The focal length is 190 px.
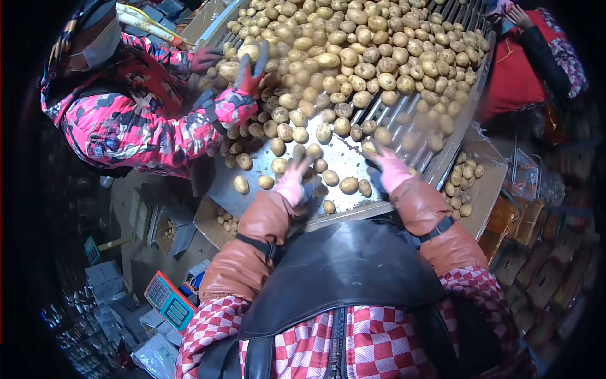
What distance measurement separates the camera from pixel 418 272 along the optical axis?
0.677 feet

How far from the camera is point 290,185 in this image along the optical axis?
0.459m

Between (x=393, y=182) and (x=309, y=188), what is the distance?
198mm

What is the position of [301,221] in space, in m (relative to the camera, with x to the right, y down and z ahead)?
(-0.047, 0.101, 0.606)

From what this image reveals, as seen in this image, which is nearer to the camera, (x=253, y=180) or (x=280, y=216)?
(x=280, y=216)

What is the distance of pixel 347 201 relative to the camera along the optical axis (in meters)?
0.578

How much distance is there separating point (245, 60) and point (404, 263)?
19.35 inches

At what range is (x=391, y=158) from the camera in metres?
0.438

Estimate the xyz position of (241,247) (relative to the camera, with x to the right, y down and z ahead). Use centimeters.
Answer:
(-14.5, 11.2, 34.7)

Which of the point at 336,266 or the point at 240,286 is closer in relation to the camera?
the point at 336,266

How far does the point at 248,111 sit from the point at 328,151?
0.859 ft

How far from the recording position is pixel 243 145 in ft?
2.017

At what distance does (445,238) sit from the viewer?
0.306 metres

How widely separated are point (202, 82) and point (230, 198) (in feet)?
1.528

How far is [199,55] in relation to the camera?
0.526m

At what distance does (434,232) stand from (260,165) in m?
0.531

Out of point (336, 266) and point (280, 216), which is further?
point (280, 216)

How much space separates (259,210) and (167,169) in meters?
0.441

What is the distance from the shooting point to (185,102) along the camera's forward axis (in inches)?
20.50

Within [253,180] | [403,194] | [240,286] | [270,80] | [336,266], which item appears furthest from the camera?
[253,180]

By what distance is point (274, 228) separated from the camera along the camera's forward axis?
393 mm

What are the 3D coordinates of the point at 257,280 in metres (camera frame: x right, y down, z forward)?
(-0.110, 0.171, 0.326)

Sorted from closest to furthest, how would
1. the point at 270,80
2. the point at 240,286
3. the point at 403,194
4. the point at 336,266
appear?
the point at 336,266
the point at 240,286
the point at 403,194
the point at 270,80
